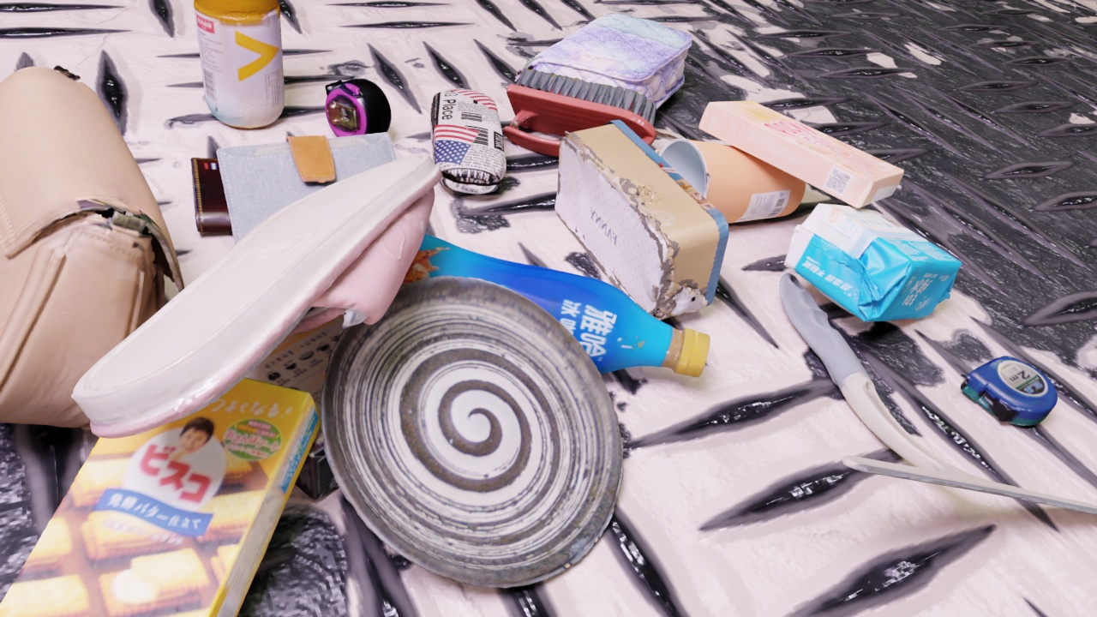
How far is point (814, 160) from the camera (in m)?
0.662
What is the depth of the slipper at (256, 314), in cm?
40.8
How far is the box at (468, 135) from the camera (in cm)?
71.9
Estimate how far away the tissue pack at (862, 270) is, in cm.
62.0
